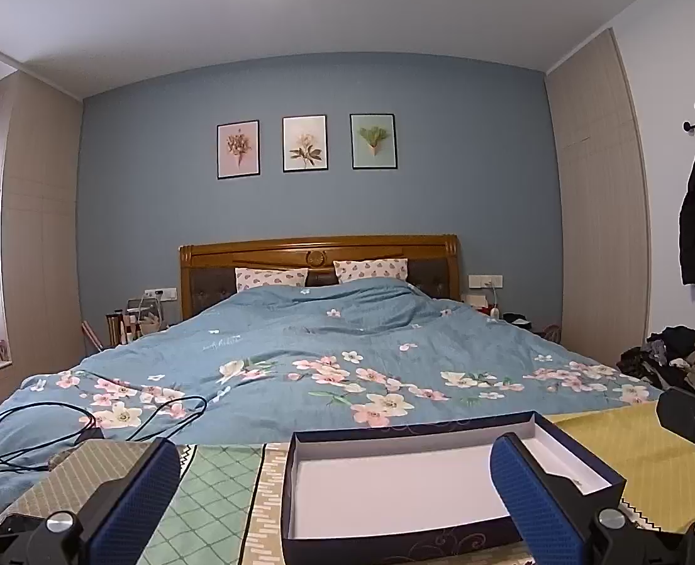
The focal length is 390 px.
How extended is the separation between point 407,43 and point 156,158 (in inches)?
76.37

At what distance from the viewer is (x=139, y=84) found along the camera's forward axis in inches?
95.29

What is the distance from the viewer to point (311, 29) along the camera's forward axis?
2.137 m

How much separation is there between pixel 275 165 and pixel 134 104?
1.298m

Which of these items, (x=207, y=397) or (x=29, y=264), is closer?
(x=207, y=397)

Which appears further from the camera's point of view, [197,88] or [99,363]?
[197,88]

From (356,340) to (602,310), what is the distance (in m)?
1.774

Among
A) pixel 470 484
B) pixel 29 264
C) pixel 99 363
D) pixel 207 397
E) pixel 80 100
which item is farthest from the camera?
pixel 80 100

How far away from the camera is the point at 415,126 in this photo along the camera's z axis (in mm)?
2506

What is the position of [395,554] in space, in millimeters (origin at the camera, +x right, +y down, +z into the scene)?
(37, 193, 227)

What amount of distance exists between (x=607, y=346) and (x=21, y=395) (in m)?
2.830

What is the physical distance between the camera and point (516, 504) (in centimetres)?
8.4

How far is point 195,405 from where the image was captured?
825 mm

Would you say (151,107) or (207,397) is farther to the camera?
(151,107)

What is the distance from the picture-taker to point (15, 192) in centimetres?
173.2

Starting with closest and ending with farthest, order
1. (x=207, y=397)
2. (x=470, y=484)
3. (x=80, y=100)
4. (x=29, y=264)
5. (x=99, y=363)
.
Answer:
(x=470, y=484)
(x=207, y=397)
(x=99, y=363)
(x=29, y=264)
(x=80, y=100)

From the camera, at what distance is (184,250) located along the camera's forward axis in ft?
8.033

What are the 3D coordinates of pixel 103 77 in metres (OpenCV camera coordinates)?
(-1.782, -1.609, 2.183)

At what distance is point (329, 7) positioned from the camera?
1.900 meters

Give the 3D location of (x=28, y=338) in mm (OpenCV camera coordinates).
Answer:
(-2047, 285, 1848)

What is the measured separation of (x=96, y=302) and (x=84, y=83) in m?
1.733

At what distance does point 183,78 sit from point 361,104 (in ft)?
4.398

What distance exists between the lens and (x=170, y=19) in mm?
1744
